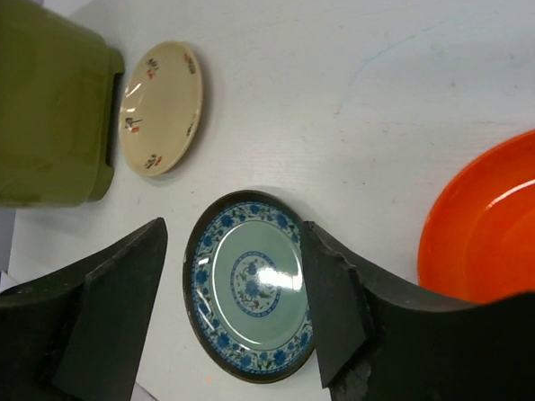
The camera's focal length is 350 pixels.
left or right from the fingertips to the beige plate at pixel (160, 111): Left.
